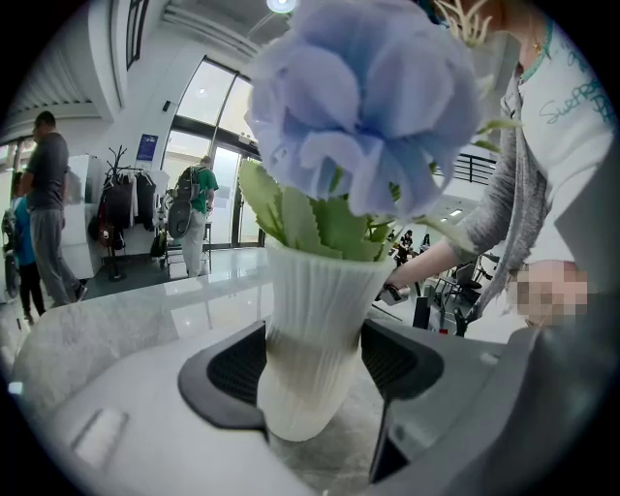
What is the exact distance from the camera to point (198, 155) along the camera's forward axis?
220.0 cm

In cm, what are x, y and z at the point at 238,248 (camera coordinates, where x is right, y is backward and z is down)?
(-181.2, -344.4, -2.3)

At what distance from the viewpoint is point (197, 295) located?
1.161 ft

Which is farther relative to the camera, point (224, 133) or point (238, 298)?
point (224, 133)

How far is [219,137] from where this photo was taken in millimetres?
2334

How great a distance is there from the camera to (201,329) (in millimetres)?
250

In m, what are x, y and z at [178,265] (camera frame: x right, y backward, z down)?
(-2.149, -1.891, 0.269)

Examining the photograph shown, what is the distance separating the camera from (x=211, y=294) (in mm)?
379

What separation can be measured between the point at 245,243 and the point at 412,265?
12.555 ft

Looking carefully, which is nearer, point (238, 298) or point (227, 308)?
point (227, 308)

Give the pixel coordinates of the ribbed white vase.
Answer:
(321,300)

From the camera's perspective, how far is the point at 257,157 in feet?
10.31

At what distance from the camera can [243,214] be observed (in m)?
3.37

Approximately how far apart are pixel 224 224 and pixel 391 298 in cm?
357.8

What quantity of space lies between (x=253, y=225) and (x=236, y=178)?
122.5 cm

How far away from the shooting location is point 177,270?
1756mm

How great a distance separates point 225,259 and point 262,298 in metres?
2.67
